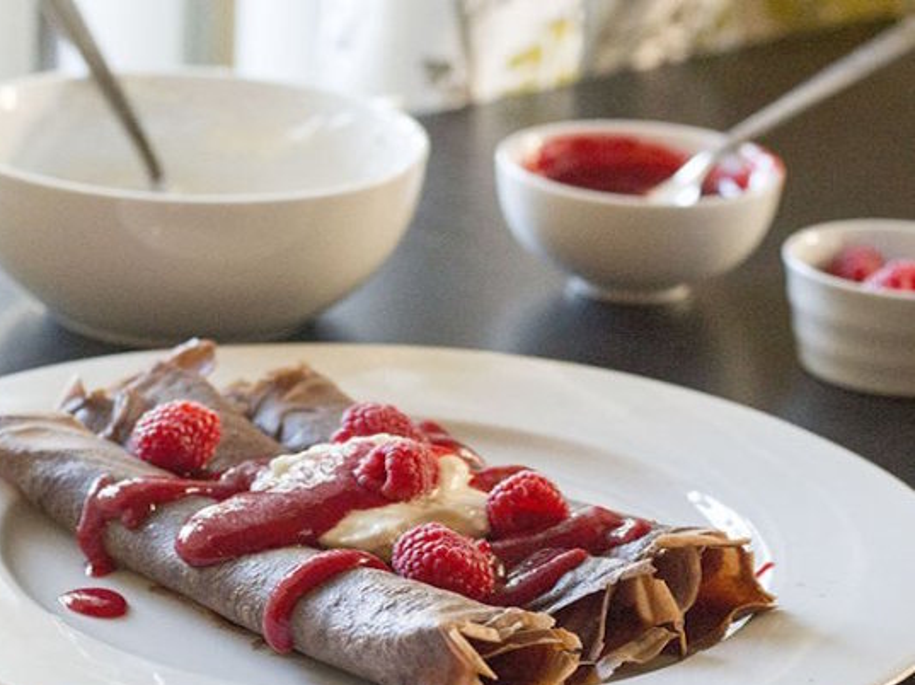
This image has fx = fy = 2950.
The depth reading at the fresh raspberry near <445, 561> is 0.719 metres.
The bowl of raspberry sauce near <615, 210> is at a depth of 0.961 metres.
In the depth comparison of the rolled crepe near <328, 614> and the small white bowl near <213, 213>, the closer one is the rolled crepe.
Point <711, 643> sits 0.722 metres from the camera.
